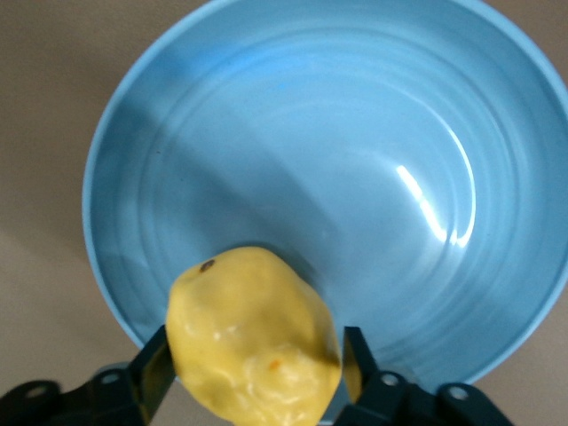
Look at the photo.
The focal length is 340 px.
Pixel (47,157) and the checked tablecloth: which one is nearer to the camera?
I'd need a view that shows the checked tablecloth, and this one doesn't.
depth of the yellow potato
Answer in cm.
Around 12.8 centimetres.
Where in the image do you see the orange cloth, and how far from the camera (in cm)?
I don't see any orange cloth in this image.
